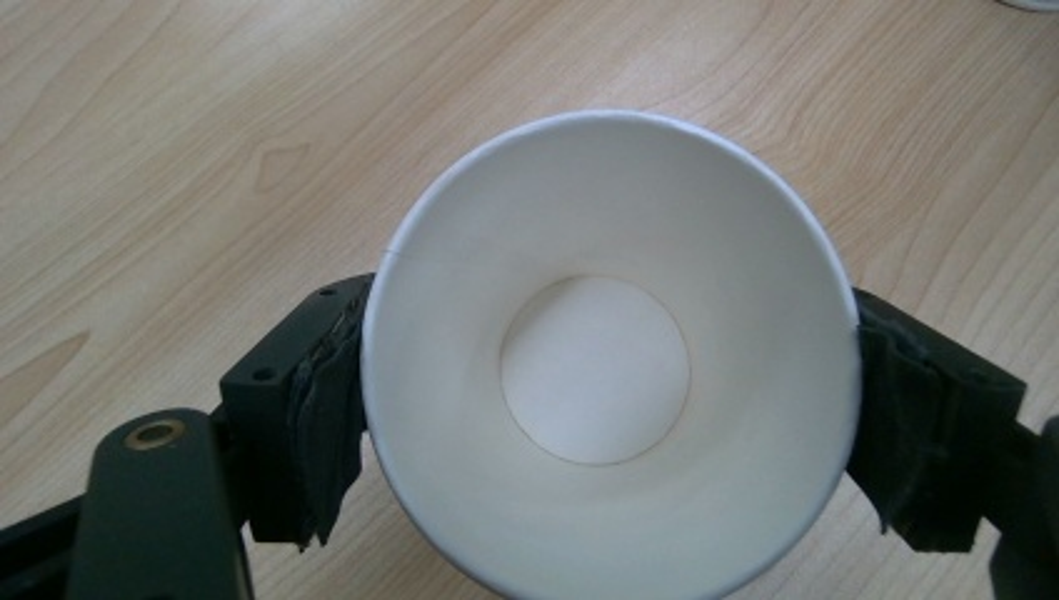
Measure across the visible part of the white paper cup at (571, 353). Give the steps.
Physical span ≈ 7.4 cm
Opposite edges: (363, 353), (857, 353)
Apparent span = 857 - 363 = 494 px
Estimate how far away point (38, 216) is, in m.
0.164
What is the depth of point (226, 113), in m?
0.174
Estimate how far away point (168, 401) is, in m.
0.154
